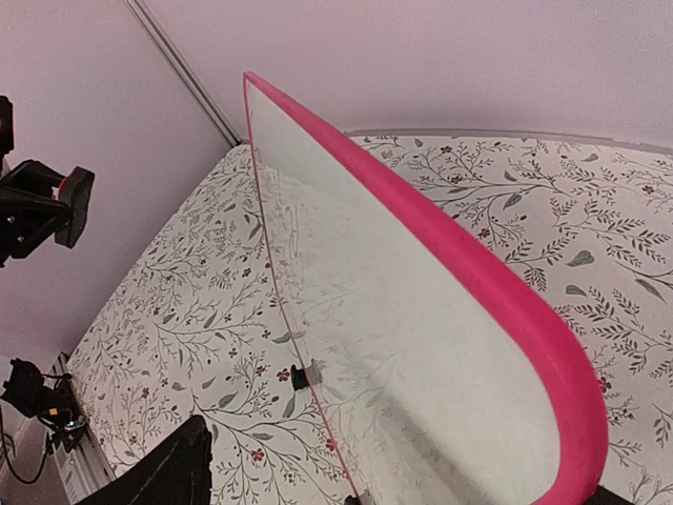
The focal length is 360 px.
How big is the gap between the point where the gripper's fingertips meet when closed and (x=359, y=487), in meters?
0.23

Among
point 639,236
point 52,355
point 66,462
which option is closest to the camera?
point 639,236

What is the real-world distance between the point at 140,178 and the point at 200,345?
0.53 m

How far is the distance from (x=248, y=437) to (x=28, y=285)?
0.66 m

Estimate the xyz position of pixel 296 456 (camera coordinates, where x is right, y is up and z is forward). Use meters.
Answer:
(-0.042, -0.205, 0.317)

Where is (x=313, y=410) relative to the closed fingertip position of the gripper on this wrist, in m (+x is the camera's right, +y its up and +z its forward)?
(-0.027, -0.111, 0.249)

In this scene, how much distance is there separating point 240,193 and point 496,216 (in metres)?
0.51

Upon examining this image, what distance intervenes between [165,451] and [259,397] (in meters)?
0.34

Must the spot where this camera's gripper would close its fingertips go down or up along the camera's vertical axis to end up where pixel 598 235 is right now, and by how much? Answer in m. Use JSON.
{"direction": "up", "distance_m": 0.069}

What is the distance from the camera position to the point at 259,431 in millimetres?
351

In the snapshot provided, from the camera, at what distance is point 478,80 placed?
45.7cm

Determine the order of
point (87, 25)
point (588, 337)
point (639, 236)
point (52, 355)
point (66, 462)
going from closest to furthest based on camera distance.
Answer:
point (588, 337)
point (639, 236)
point (66, 462)
point (87, 25)
point (52, 355)

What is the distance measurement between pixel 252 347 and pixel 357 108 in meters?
0.46

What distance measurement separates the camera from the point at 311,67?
0.61 metres

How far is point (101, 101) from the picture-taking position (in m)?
0.66

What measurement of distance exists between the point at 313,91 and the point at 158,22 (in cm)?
46.7

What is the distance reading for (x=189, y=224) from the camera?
28.81 inches

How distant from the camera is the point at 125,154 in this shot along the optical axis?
2.423ft

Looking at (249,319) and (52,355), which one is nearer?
(249,319)

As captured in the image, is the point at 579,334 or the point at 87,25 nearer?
the point at 579,334

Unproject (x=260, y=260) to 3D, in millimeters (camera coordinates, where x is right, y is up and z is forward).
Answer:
(-119, -14, 538)

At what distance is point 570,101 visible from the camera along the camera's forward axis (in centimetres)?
39.4

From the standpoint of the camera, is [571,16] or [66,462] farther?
[66,462]

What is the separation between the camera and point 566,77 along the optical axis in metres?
0.37

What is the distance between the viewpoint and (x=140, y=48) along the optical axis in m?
0.70

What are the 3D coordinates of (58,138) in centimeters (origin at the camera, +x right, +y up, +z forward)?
(-62.4, 25.1, 60.1)

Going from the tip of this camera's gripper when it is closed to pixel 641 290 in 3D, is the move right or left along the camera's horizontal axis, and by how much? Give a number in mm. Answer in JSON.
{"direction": "right", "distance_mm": 291}
